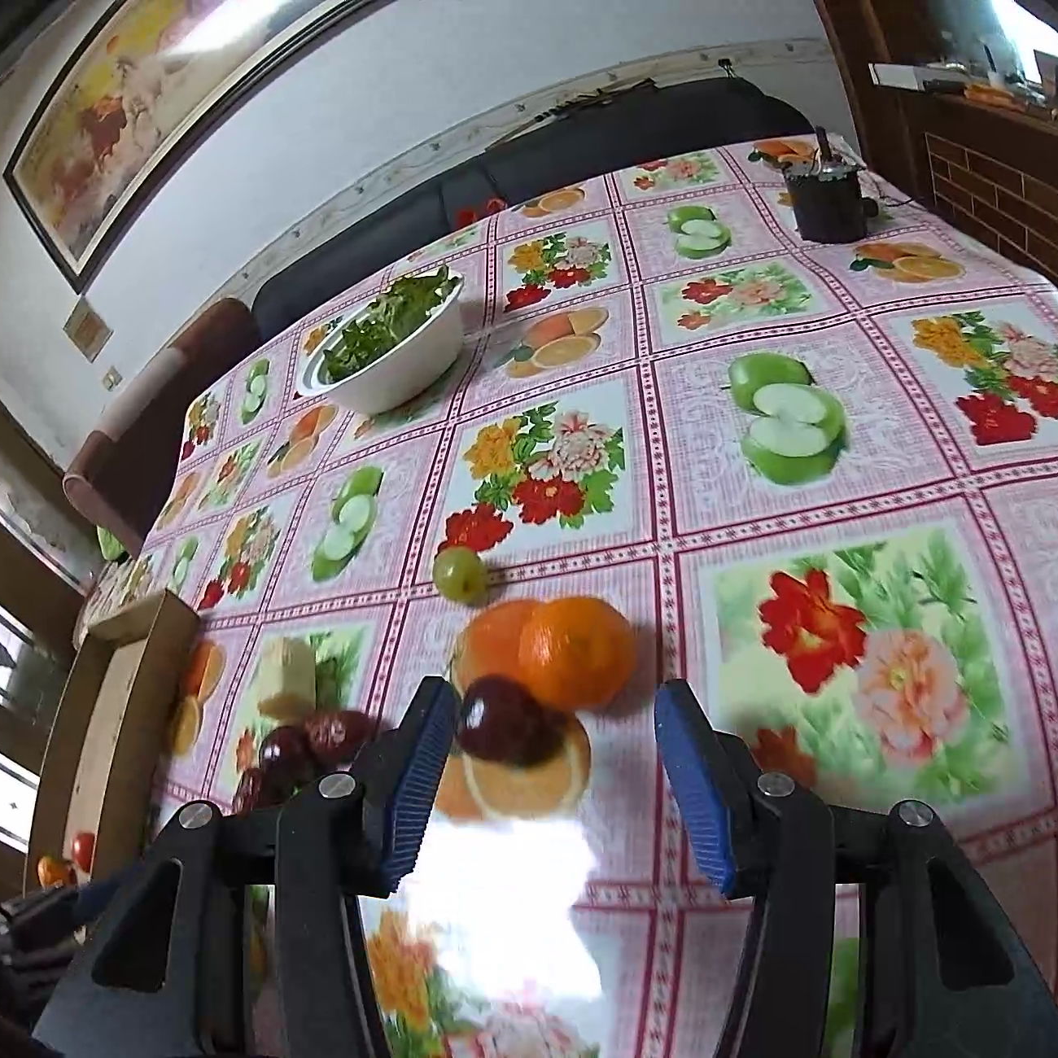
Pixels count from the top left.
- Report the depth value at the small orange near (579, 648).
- 5.6 inches
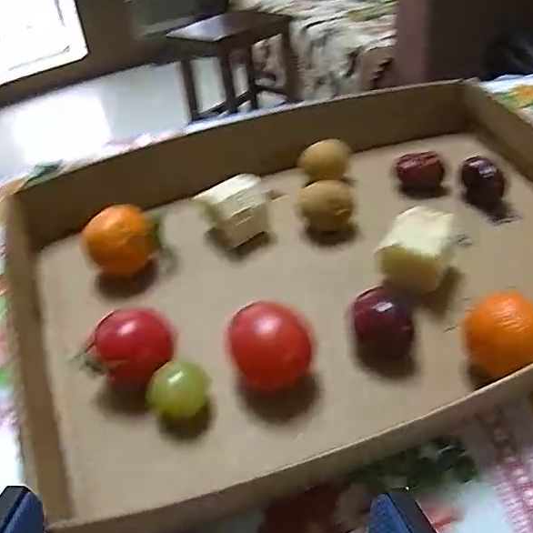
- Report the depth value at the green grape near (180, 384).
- 8.0 inches
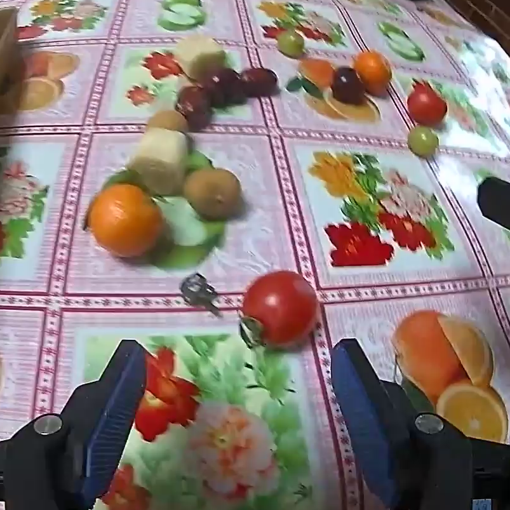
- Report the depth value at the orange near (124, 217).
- 6.5 inches
